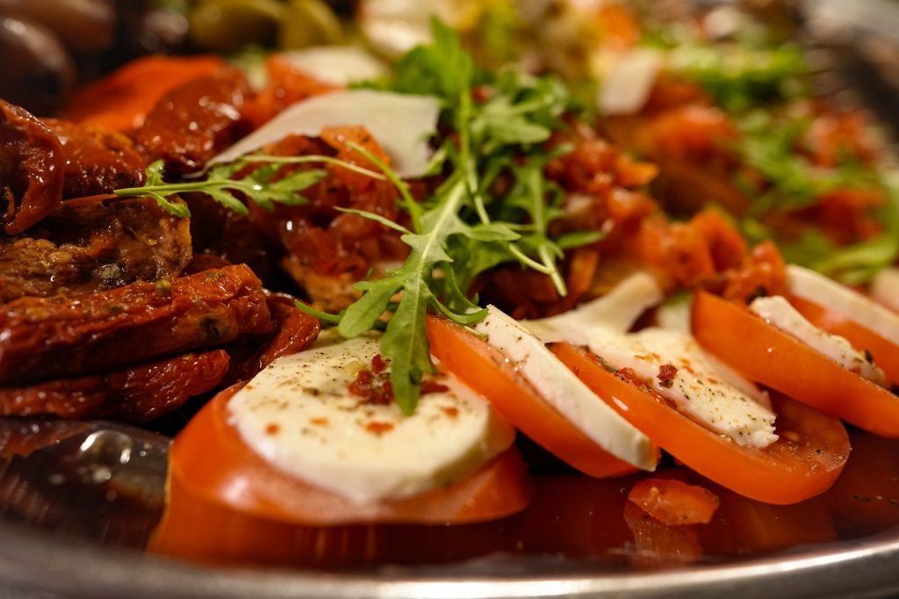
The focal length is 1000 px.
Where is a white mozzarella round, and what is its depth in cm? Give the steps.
Position in the image: (363, 428)
Endpoints: (230, 401), (502, 450)
Size in pixels = √((502 − 230)² + (450 − 401)²) = 276 px
True size ≈ 4.9 cm
Distance = focal length × true size / size in pixels = 1000 × 4.9 / 276 = 17.8 cm
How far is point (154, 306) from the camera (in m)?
0.19
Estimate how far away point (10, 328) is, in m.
0.18
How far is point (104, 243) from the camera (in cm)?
20.5
